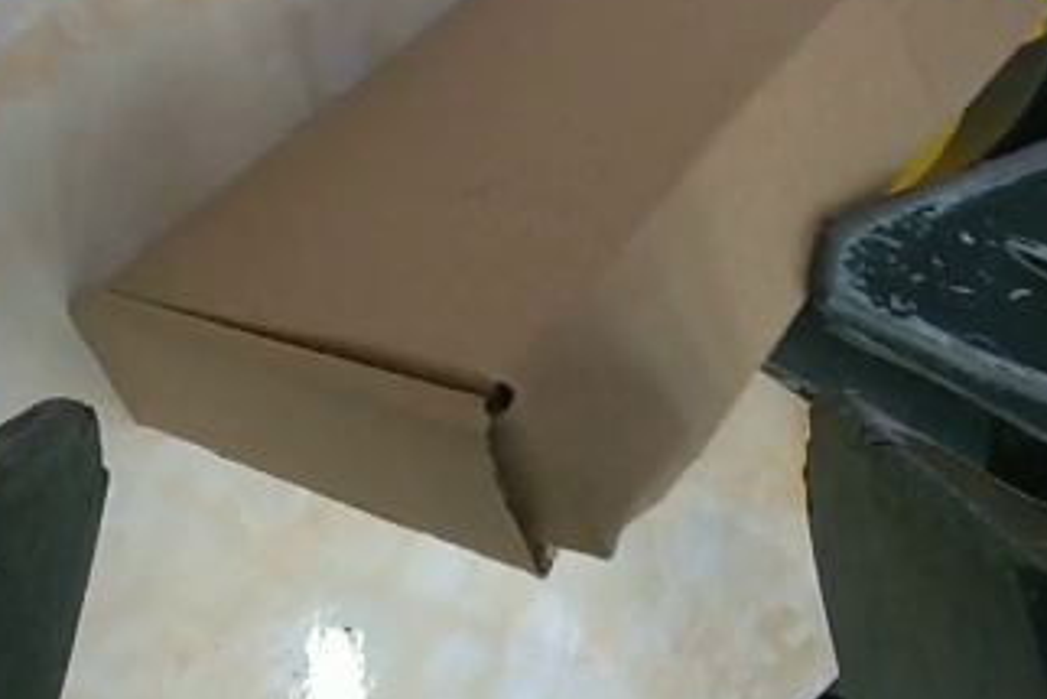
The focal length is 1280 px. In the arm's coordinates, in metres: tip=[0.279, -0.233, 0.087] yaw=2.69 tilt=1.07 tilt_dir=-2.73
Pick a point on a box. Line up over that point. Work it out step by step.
Box: at (482, 303)
Going straight down, the gripper lands at: (428, 424)
Gap right in the picture ≈ 0.012 m
Gap up in the picture ≈ 0.012 m
Picture right, in the arm's axes = (cos(yaw), sin(yaw)) = (cos(2.69), sin(2.69)) = (-0.900, 0.436)
Picture up, in the arm's axes = (-sin(yaw), cos(yaw)) = (-0.436, -0.900)
Move = gap right × picture right + gap up × picture up = 0.012 × (-0.900, 0.436) + 0.012 × (-0.436, -0.900) = (-0.016, -0.006) m
Target = tip + move = (0.279, -0.233) + (-0.016, -0.006) = (0.263, -0.239) m
Distance to move = √((-0.016)² + (-0.006)²) = 0.017 m
Lined up already (within 0.02 m)? 0.017 < 0.02, so yes
